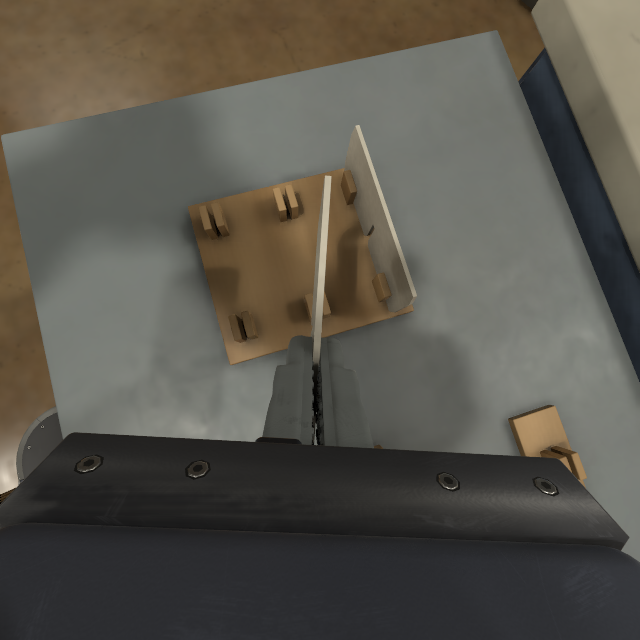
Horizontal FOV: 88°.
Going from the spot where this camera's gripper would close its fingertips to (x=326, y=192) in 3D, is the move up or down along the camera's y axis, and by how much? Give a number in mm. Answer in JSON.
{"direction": "up", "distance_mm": 74}

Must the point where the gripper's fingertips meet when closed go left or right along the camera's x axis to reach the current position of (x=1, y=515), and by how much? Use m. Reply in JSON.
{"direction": "left", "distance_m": 0.049}

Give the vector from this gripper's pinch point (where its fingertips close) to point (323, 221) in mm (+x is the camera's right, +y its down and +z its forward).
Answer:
(4, -61, -15)

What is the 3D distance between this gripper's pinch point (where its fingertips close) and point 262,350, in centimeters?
11.6

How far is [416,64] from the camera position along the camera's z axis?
32.4 centimetres

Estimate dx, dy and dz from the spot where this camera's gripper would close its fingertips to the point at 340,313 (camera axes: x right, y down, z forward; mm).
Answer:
(20, -22, 116)

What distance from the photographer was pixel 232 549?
5.1cm

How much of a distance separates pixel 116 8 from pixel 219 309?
1.666m

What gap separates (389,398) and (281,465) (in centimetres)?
22.5

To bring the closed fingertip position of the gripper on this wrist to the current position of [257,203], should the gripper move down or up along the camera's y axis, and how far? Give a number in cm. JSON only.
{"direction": "up", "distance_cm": 11.7}

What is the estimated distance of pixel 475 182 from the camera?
1.022 ft

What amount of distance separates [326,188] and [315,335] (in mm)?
67

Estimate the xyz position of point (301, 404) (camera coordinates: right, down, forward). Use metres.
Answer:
(-0.006, 0.027, 0.108)

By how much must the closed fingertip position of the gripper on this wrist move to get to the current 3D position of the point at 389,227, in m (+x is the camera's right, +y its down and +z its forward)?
(0.050, -0.080, 0.065)

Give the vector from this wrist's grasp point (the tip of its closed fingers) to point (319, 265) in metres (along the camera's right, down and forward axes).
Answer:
(0.003, -0.041, -0.018)

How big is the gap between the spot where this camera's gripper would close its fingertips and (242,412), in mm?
136

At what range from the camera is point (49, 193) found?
0.284m

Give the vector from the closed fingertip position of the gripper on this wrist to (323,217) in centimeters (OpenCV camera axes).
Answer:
(0.4, -6.3, -1.5)

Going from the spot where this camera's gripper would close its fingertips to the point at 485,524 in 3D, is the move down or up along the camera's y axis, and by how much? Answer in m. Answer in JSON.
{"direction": "down", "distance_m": 0.020}

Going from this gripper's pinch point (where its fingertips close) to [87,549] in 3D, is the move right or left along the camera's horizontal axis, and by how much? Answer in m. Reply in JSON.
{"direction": "left", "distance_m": 0.032}
